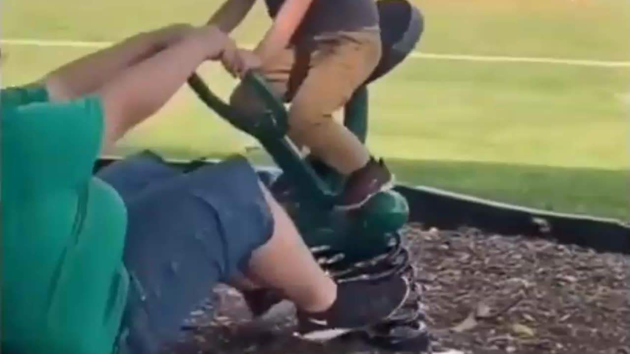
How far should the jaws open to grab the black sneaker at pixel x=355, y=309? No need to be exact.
About 0.1 metres
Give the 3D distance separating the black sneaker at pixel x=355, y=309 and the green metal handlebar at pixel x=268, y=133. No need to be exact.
About 0.5 metres
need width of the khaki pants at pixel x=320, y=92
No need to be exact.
About 0.3 metres
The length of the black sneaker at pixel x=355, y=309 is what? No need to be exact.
About 0.3 metres
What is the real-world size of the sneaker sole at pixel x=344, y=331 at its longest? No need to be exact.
About 0.3 metres
